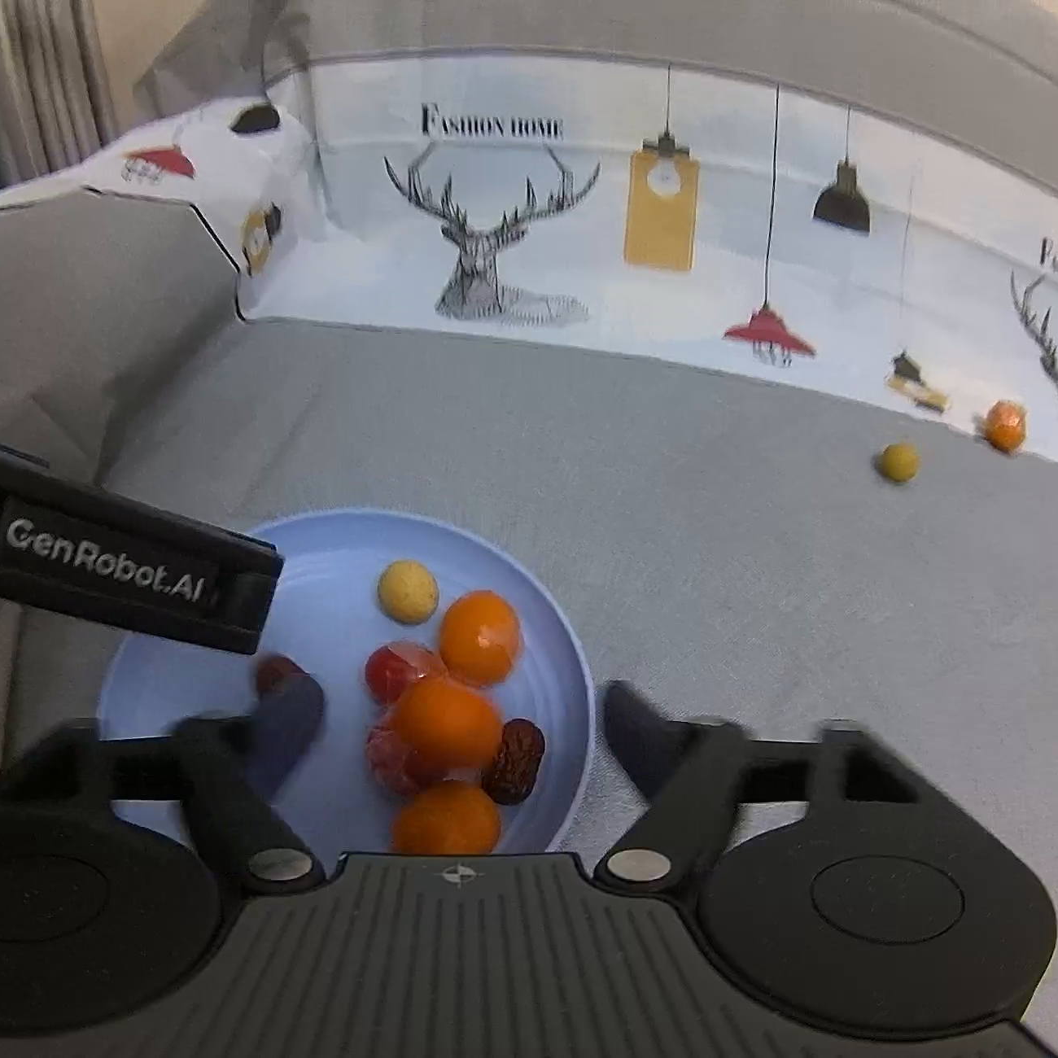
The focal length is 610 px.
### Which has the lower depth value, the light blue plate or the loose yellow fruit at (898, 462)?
The light blue plate is closer to the camera.

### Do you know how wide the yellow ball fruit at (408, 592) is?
Just about 2.9 centimeters.

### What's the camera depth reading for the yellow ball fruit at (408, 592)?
Looks like 26.5 centimeters.

